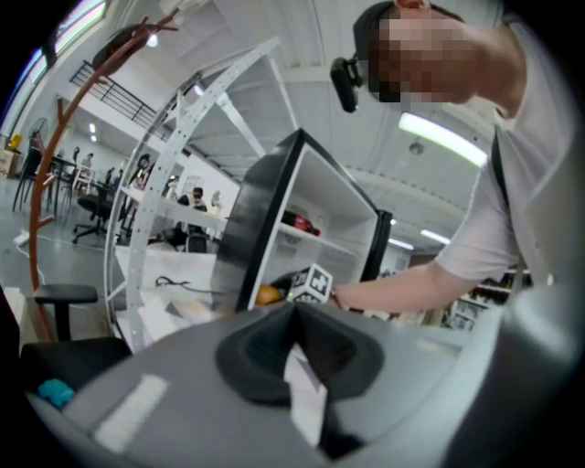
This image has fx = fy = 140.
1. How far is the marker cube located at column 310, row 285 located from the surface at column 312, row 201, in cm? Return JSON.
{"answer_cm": 33.1}
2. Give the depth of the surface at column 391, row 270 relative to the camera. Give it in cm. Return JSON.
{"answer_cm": 428.5}
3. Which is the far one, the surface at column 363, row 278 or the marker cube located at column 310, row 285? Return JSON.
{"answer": "surface at column 363, row 278"}
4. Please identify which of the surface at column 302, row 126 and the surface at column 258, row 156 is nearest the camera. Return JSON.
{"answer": "surface at column 258, row 156"}
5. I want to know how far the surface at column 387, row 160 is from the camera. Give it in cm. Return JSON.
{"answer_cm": 192.1}
